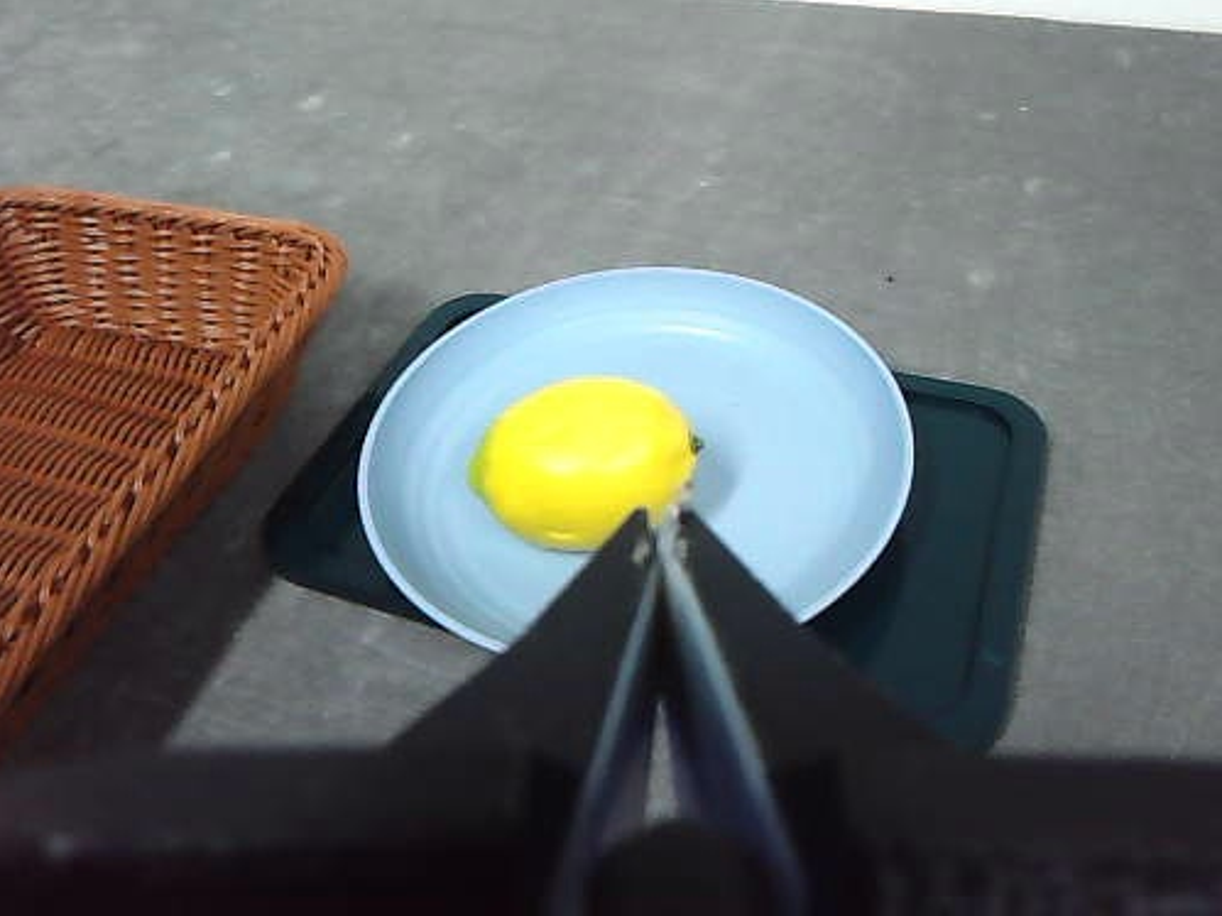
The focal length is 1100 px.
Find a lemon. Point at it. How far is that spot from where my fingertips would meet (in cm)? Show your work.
Where the fingertips would meet: pixel (670, 590), depth ≈ 12.3 cm
Lemon: pixel (586, 459), depth ≈ 36.2 cm
Forward = object depth - fingertip depth = 36.2 - 12.3 = 23.9 cm
Right of the fingertips ≈ -2.6 cm
Down from the fingertips ≈ 1.4 cm
Distance = sqrt(forward^2 + right^2 + down^2) = sqrt(23.9^2 + (-2.6)^2 + 1.4^2) = 24.1 cm
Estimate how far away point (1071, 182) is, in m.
0.567
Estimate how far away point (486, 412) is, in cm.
43.9
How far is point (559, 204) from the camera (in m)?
0.580
